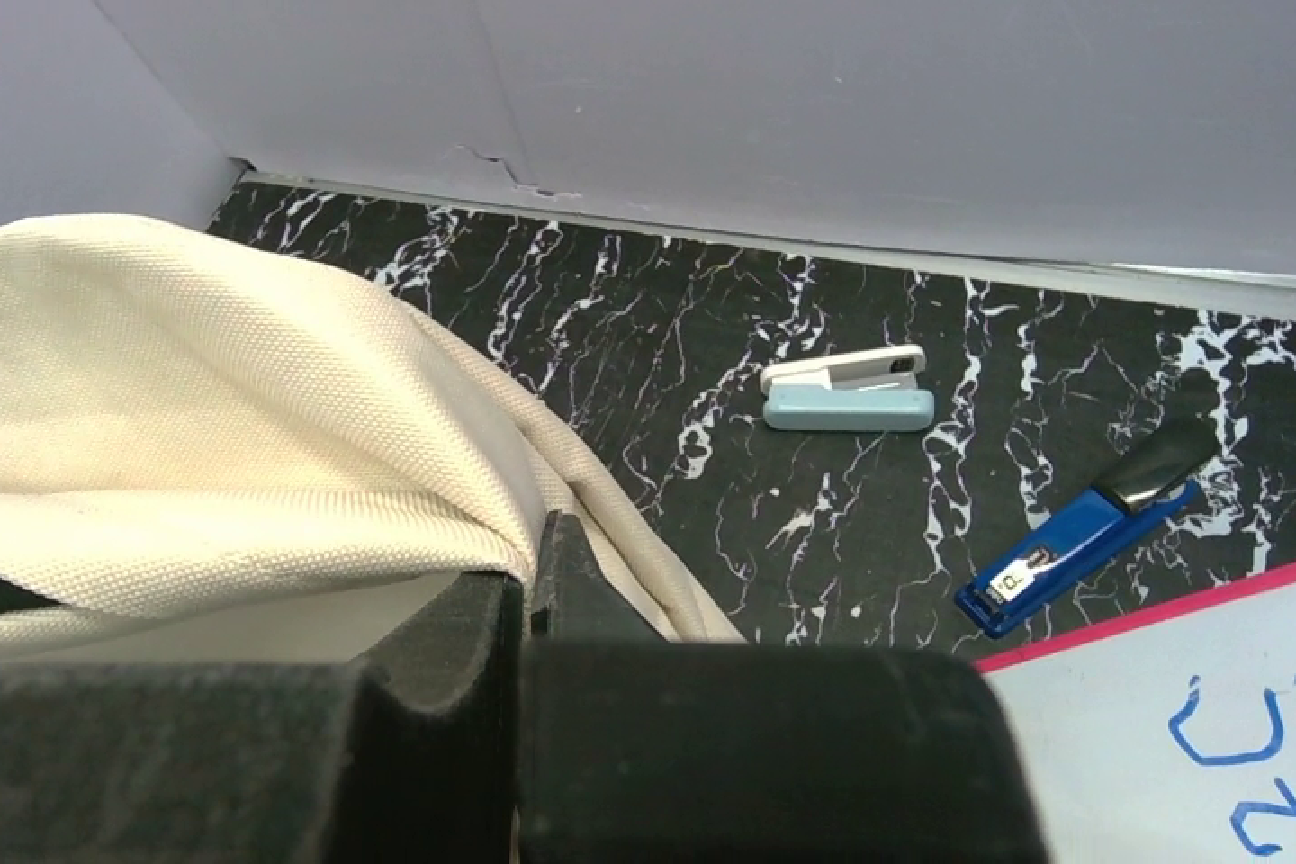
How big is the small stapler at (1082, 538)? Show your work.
Physical span ≈ 15.7 cm
Opposite edges: (977, 626), (1211, 432)
Span in pixels = √((1211 − 977)² + (626 − 432)²) = 304 px
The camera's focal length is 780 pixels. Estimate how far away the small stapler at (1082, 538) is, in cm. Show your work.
Distance = focal length × physical span / span in pixels = 780 × 15.7 / 304 = 40.3 cm
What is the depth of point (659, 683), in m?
0.033
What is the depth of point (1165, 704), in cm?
26.8
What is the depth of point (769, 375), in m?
0.522
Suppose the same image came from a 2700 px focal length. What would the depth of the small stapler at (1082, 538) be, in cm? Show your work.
Distance = focal length × physical span / span in pixels = 2700 × 15.7 / 304 = 139.4 cm
